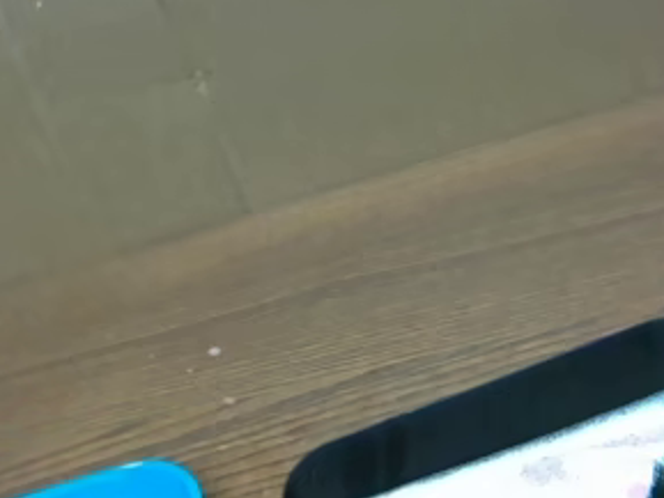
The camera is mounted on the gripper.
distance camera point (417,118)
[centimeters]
61.5 cm
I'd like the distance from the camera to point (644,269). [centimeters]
41.6 cm
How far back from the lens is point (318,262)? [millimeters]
541 mm
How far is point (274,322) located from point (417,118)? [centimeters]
22.6 cm
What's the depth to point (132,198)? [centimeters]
66.5 cm
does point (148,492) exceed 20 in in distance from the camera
no
